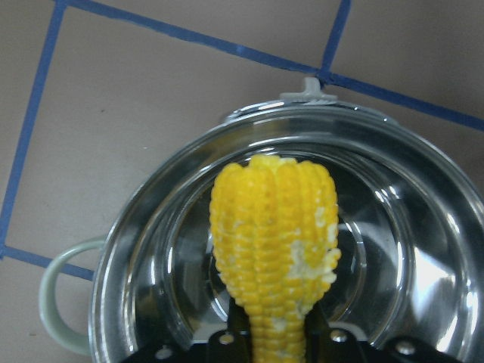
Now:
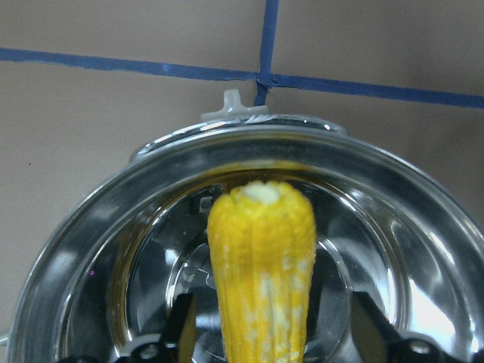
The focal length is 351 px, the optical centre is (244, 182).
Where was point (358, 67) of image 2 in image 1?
[405, 81]
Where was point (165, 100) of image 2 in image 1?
[233, 77]
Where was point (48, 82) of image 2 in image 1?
[134, 42]
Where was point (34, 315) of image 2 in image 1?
[129, 225]
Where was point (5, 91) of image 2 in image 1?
[95, 41]
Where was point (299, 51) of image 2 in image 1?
[357, 58]
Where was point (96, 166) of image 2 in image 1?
[161, 123]
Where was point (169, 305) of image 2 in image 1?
[209, 252]
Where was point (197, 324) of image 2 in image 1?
hidden
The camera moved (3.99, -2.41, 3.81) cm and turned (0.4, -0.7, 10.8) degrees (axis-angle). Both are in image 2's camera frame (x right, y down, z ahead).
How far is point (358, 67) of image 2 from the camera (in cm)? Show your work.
Match in image 1: (405, 81)
Lens distortion: small
With the camera's turn undone = (405, 81) rotated by (-0.4, 0.7, -10.8) degrees = (388, 54)
Disparity in x = 388 - 358 = 30 px
Pixels from centre = 388 - 244 = 144 px
Depth = (focal length * move right - pixels from centre * move ahead) / disparity = (351 * 3.99 - 144 * 3.81) / 30 = (1400.49 - 548.64) / 30 = 851.85 / 30 = 28.4 cm
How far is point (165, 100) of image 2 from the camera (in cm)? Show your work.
Match in image 1: (233, 77)
Lens distortion: small
With the camera's turn undone = (233, 77) rotated by (-0.4, 0.7, -10.8) degrees = (218, 83)
Disparity in x = 218 - 165 = 53 px
Pixels from centre = 218 - 244 = -26 px
Depth = (focal length * move right - pixels from centre * move ahead) / disparity = (351 * 3.99 - (-26) * 3.81) / 53 = (1400.49 - (-99.06)) / 53 = 1499.55 / 53 = 28.3 cm
